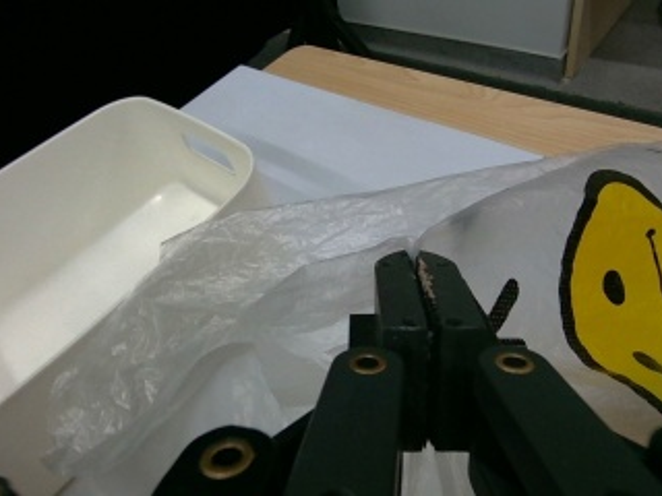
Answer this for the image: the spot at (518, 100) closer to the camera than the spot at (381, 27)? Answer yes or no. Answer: yes
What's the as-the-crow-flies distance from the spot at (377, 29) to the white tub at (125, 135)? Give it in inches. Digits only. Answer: 61.9
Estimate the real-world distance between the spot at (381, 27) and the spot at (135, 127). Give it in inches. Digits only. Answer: 61.3
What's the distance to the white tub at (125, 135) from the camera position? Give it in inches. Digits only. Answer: 15.8
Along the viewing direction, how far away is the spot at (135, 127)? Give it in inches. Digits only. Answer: 15.6
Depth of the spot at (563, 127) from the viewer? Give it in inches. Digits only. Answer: 15.3
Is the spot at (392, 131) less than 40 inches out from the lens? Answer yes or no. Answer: yes
